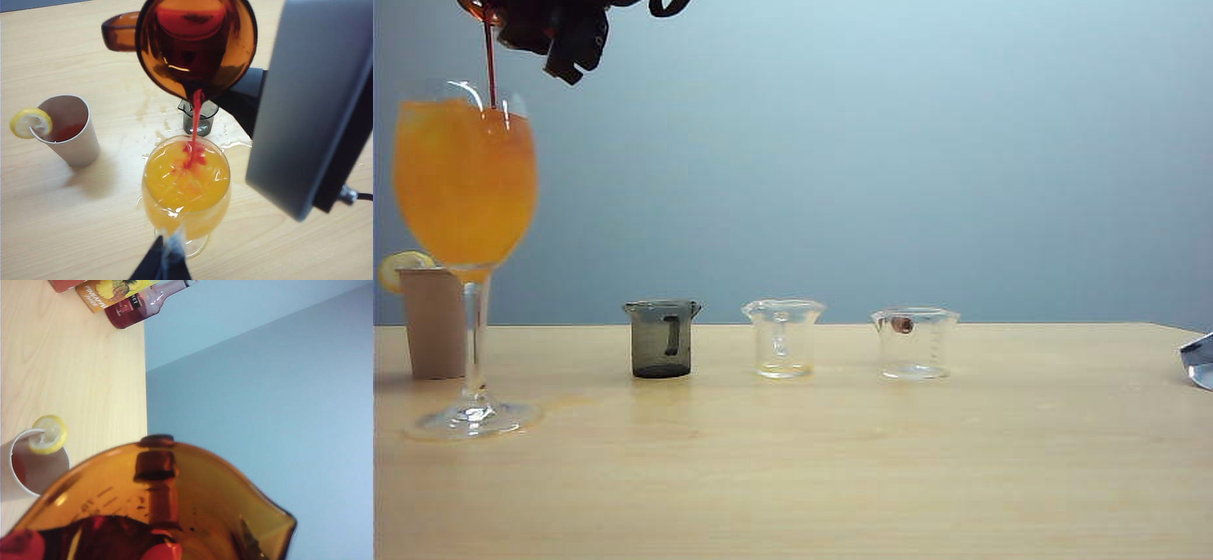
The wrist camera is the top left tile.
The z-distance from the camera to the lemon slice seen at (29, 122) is 328 mm.
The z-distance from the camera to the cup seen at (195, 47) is 150 mm.
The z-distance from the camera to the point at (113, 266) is 341 mm.
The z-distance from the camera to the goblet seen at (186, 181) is 196 mm.
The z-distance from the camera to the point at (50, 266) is 337 mm.
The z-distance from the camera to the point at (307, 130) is 67 mm.
